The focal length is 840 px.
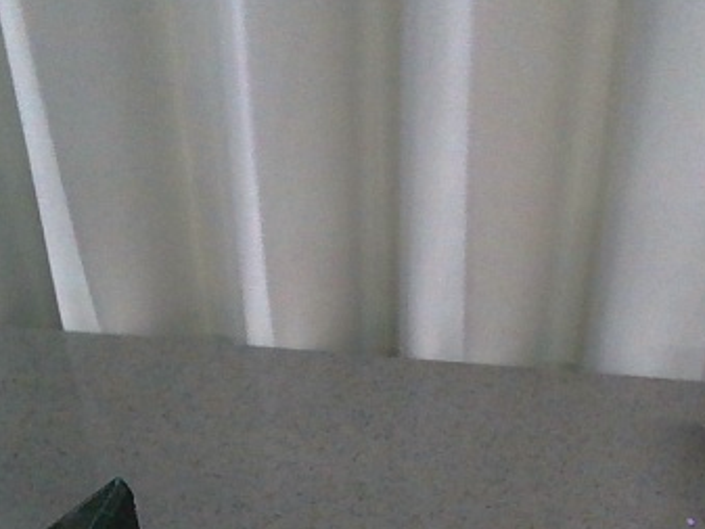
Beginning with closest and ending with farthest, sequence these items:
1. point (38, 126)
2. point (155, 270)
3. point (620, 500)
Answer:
point (620, 500) < point (38, 126) < point (155, 270)

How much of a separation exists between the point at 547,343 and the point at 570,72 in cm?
22.3

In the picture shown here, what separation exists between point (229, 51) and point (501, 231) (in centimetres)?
23.3

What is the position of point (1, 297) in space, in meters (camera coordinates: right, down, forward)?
(-0.315, 0.031, 0.764)

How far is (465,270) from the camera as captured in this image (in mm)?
626

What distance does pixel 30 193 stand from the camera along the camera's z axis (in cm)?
70.9

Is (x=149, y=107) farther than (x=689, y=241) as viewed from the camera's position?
Yes

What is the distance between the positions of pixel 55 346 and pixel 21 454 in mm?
148

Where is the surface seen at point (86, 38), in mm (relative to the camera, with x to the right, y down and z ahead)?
(-189, -161, 618)

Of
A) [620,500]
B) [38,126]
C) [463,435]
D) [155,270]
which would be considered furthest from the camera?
[155,270]

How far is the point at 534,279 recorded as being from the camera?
0.648 m

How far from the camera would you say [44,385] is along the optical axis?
2.160ft

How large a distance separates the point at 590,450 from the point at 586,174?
0.204 metres

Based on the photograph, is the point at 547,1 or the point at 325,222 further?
the point at 325,222

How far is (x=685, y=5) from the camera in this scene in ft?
1.751

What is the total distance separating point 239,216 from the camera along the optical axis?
661mm

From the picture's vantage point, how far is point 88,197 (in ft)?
2.195

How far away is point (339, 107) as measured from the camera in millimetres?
623

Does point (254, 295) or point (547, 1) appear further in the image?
point (254, 295)

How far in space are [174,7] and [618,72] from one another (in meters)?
0.318

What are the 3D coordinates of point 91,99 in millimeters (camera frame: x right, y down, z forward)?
(-193, -122, 637)

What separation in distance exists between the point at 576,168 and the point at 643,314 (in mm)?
128

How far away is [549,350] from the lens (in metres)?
0.683
